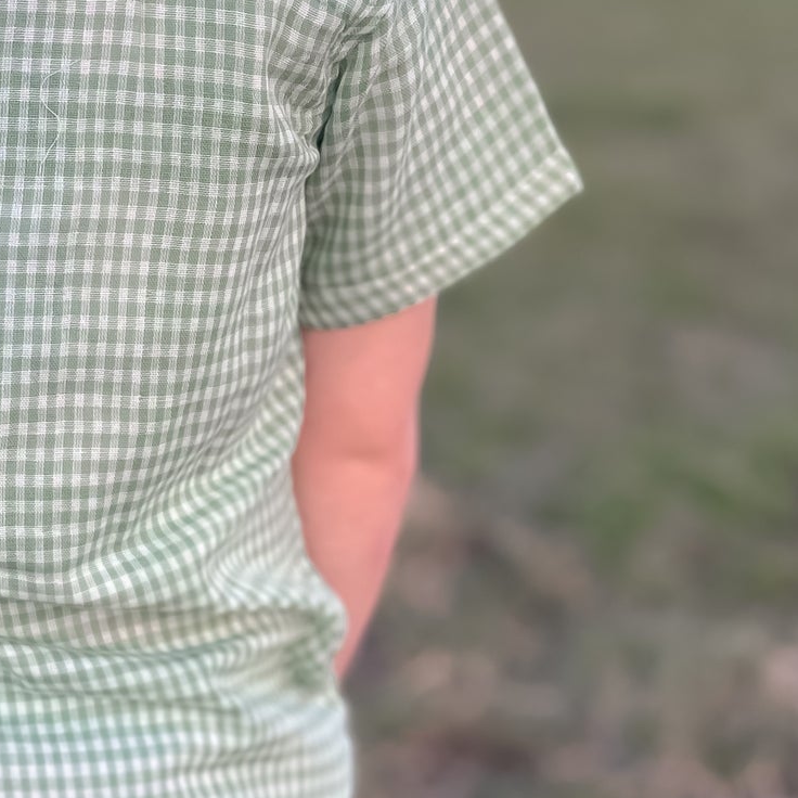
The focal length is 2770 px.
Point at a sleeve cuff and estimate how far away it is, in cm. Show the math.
Position in the image: (445, 253)
Edge pixels: (299, 327), (580, 178)
Size in the image = sqrt((580 - 299)^2 + (327 - 178)^2) = 318 px
Real size: about 10.1 cm
Depth = focal length * real size / size in the image = 2770 * 10.1 / 318 = 88.0 cm
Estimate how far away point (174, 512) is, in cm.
82.6
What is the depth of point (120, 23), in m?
0.768
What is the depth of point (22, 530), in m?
0.798
